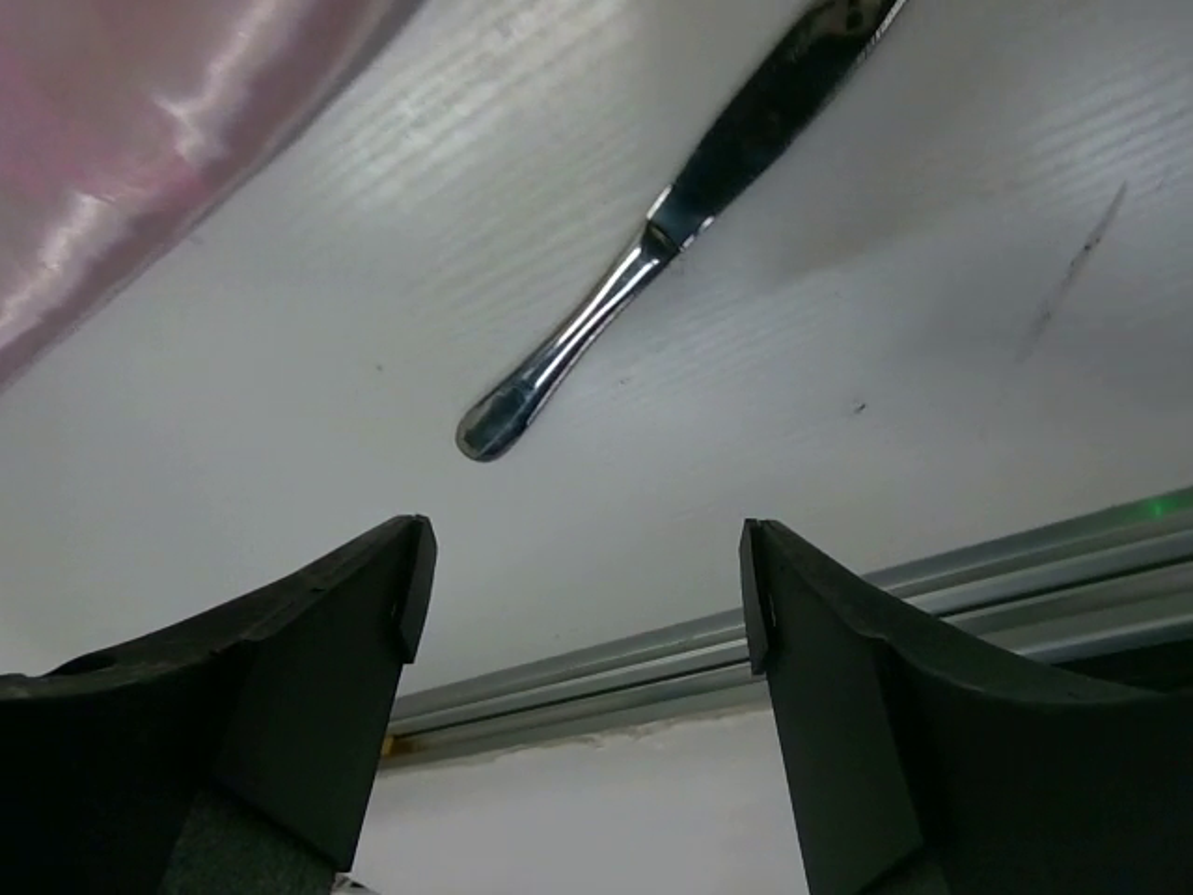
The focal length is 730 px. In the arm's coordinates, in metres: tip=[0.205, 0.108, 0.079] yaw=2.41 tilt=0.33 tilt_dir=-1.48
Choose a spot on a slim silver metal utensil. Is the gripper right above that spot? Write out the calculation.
Slim silver metal utensil: pixel (651, 243)
Where the gripper would land: (655, 360)
Gap right in the picture ≈ -0.002 m
Gap up in the picture ≈ 0.035 m
Picture right, in the arm's axes = (cos(yaw), sin(yaw)) = (cos(2.41), sin(2.41)) = (-0.744, 0.668)
Picture up, in the arm's axes = (-sin(yaw), cos(yaw)) = (-0.668, -0.744)
Move = gap right × picture right + gap up × picture up = -0.002 × (-0.744, 0.668) + 0.035 × (-0.668, -0.744) = (-0.022, -0.027) m
Goal = tip + move = (0.205, 0.108) + (-0.022, -0.027) = (0.183, 0.081) m
Distance to move = √((-0.022)² + (-0.027)²) = 0.035 m
Lined up (within 0.02 m)? 0.035 ≥ 0.02, so no
